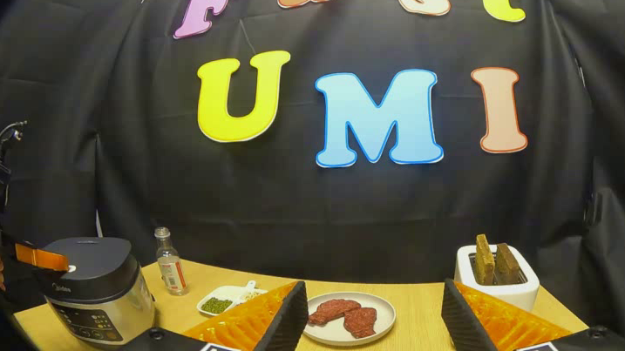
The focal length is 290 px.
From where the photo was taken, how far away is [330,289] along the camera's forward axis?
629 millimetres

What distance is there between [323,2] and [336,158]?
57.0 centimetres

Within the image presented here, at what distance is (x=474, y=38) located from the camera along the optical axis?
66.4 centimetres

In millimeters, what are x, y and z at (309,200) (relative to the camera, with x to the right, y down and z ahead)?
(-8, 76, 740)

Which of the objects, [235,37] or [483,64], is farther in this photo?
[235,37]

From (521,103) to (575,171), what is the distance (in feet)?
0.970

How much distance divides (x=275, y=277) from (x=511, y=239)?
694 mm

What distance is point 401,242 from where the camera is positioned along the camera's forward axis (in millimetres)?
697

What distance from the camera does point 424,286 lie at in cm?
58.0

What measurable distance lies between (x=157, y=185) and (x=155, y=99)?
31.1cm

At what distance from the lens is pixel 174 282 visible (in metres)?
0.574

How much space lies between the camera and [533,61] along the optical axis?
2.032ft

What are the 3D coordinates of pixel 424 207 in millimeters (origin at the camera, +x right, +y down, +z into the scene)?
(290, 99, 683)

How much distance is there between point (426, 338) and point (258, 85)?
780 mm

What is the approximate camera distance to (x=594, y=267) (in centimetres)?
42.0

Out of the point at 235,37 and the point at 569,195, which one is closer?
the point at 569,195

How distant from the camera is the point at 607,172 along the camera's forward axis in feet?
1.497

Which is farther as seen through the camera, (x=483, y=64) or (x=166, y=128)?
(x=166, y=128)

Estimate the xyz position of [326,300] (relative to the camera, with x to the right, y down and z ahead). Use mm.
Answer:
(17, 305, 545)

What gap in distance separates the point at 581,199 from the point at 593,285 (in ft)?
1.009

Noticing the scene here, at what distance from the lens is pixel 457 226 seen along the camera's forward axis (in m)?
0.668
